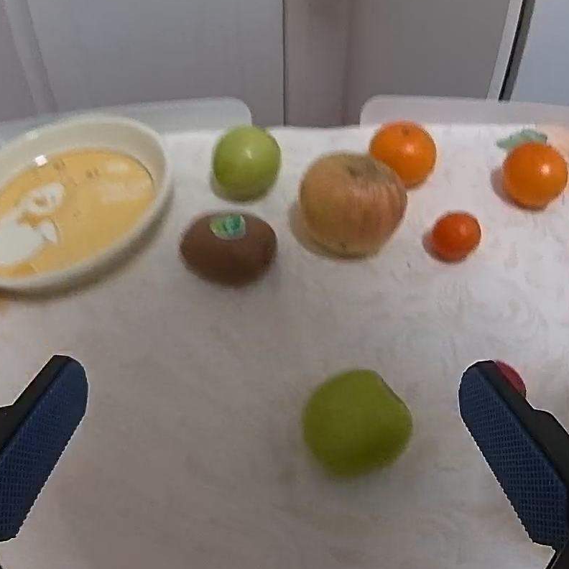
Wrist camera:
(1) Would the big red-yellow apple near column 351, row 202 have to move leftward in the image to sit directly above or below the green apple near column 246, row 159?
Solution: yes
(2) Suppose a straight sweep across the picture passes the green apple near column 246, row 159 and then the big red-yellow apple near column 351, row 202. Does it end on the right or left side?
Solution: right
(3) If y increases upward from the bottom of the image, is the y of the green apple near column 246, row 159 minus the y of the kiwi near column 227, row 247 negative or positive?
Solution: positive
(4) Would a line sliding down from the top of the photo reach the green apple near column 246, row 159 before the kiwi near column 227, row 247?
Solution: yes
